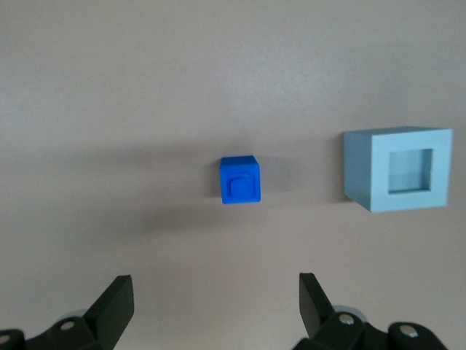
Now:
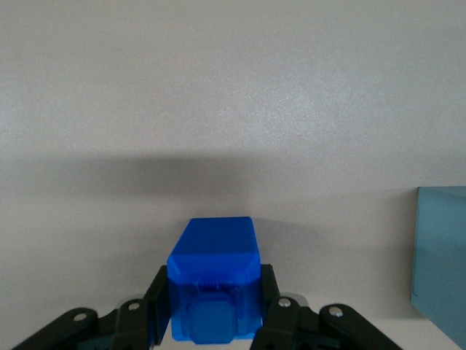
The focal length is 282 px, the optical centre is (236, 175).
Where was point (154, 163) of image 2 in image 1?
[201, 131]
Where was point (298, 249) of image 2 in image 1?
[282, 171]
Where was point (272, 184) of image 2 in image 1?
[265, 136]
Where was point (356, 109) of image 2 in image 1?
[306, 93]
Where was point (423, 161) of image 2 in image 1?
[344, 117]
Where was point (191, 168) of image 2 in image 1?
[221, 131]
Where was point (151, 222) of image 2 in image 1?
[202, 163]
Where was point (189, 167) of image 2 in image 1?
[220, 131]
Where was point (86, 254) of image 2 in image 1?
[168, 183]
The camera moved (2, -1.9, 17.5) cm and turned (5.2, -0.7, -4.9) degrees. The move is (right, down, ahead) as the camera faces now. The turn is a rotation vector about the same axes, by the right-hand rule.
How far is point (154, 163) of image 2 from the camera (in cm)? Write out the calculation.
Same point in image 1: (201, 131)
Lens distortion: small
With the camera's turn undone = (201, 131) rotated by (-5.2, 0.7, 4.9) degrees = (208, 154)
Parallax in x = 208 - 154 = 54 px
Pixels from centre = 208 - 236 = -28 px
Depth = (focal length * move right - pixels from centre * move ahead) / parallax = (282 * 2 - (-28) * 17.5) / 54 = (564 - (-490)) / 54 = 1054 / 54 = 19.5 cm
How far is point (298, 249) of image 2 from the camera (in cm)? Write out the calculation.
Same point in image 1: (282, 171)
Lens distortion: small
With the camera's turn undone = (282, 171) rotated by (-5.2, 0.7, 4.9) degrees = (285, 201)
Parallax in y = 201 - 249 = -48 px
Pixels from centre = 201 - 175 = 26 px
Depth = (focal length * move down - pixels from centre * move ahead) / parallax = (282 * (-1.9) - 26 * 17.5) / (-48) = (-535.8 - 455) / (-48) = -990.8 / (-48) = 20.6 cm
